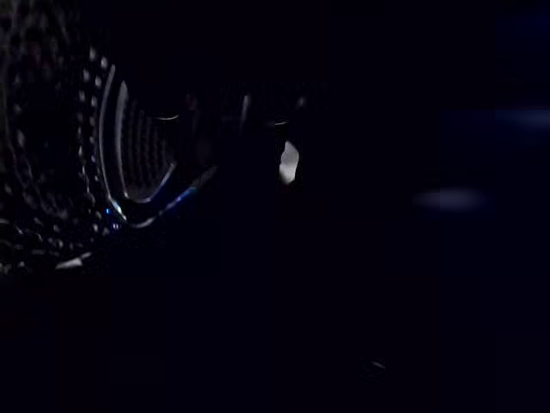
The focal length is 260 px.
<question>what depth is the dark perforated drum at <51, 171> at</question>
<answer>6.5 cm</answer>
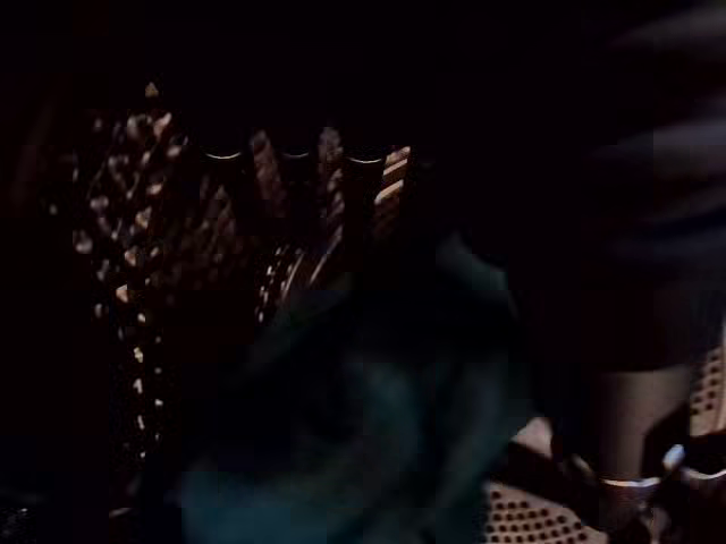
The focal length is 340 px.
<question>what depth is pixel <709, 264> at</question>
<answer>5.5 cm</answer>
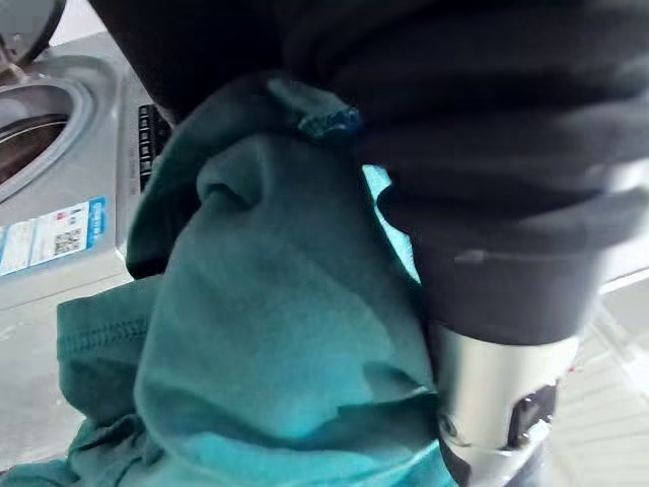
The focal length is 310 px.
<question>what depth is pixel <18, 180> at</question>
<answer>32.7 cm</answer>
